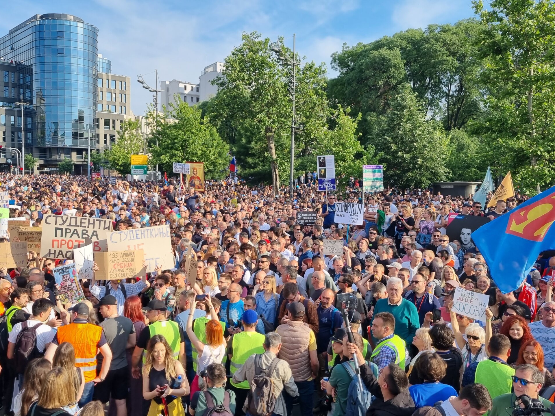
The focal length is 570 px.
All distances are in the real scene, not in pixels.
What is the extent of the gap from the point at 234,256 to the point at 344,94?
44593 millimetres

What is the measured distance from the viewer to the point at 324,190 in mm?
21173

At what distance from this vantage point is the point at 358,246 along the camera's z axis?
11.4 m

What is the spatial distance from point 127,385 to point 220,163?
38.4 m

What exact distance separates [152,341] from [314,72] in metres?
26.7

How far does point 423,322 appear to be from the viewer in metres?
7.08

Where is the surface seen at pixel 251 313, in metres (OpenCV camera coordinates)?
(-0.26, 1.06, 5.75)

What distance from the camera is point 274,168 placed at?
1298 inches

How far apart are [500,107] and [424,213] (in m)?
9.56

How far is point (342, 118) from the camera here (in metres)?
33.1

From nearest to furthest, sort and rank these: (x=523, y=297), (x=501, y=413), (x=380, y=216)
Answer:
1. (x=501, y=413)
2. (x=523, y=297)
3. (x=380, y=216)

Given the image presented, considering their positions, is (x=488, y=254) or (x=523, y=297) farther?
(x=523, y=297)

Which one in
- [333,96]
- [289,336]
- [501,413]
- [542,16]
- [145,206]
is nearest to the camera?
[501,413]

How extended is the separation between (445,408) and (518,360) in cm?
137

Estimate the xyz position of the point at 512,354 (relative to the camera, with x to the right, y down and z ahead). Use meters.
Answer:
(2.24, 1.40, 5.51)

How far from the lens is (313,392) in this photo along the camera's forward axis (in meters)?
6.28

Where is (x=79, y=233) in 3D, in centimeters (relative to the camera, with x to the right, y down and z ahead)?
(-329, 43, 943)

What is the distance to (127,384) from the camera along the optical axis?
6.08m

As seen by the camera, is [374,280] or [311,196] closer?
[374,280]

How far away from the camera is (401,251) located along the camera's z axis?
13.6 metres

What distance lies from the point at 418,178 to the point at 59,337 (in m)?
28.5

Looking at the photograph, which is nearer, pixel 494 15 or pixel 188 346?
pixel 188 346

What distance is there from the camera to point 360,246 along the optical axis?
10.9 metres
